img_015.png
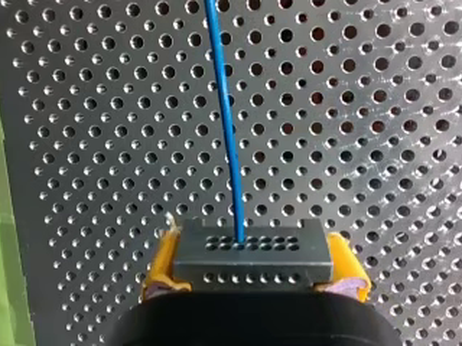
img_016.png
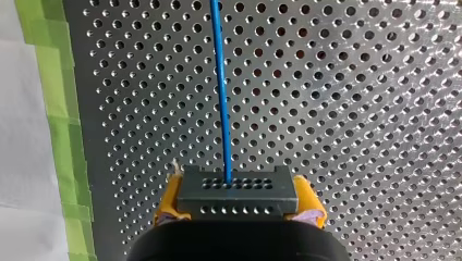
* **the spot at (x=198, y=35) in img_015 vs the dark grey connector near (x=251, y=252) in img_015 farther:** the spot at (x=198, y=35) in img_015
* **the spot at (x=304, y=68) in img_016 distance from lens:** 13 inches
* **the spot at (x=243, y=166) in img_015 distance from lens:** 12 inches
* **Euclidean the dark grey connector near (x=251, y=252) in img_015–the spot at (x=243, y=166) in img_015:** 8 inches
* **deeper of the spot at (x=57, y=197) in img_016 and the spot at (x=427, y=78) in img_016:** the spot at (x=57, y=197) in img_016
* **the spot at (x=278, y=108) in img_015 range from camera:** 12 inches
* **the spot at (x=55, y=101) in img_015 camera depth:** 13 inches
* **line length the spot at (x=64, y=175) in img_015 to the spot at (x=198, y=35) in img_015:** 6 inches
